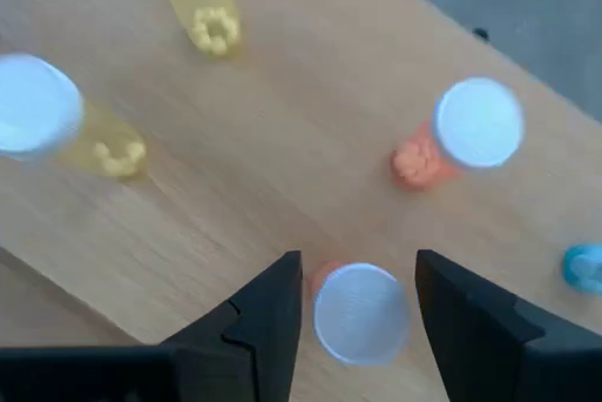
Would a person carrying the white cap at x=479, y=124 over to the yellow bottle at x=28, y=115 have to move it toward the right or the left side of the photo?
left
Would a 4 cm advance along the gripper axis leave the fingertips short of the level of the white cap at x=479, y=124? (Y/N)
N
